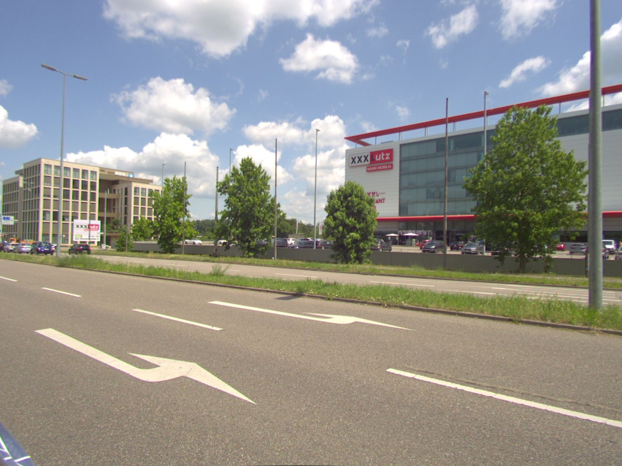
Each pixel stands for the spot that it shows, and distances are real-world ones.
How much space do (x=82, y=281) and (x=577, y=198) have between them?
24357mm

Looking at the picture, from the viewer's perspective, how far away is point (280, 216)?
130 feet

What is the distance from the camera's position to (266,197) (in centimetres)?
4026

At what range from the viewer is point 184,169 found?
156 ft

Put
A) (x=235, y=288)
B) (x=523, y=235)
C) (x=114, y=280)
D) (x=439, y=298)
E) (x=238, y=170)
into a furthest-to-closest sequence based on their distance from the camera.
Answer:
1. (x=238, y=170)
2. (x=523, y=235)
3. (x=114, y=280)
4. (x=235, y=288)
5. (x=439, y=298)

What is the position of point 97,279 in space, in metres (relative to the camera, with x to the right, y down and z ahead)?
(-8.26, 1.73, 14.73)

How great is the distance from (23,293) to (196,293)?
510 cm

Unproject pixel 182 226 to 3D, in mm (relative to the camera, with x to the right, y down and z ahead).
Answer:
(-17151, -908, 51317)

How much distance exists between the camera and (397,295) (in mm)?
8656

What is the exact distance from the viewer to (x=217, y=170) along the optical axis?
4242cm

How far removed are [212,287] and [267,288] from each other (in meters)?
2.00

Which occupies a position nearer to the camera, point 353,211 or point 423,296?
point 423,296

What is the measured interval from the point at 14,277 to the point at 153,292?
9131 millimetres

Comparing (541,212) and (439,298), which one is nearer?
(439,298)

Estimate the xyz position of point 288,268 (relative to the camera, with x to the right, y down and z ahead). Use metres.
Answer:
(-1.70, 2.53, 28.26)

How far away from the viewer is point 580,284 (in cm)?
1746

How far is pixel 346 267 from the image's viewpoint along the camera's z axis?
85.4 feet

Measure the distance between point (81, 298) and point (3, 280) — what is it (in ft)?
23.6

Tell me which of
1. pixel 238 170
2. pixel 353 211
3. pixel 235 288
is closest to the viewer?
pixel 235 288

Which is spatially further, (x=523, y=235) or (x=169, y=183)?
(x=169, y=183)

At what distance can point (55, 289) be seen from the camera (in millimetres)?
11675

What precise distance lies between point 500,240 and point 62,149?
27.7 metres

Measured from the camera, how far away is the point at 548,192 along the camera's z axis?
23.9 metres
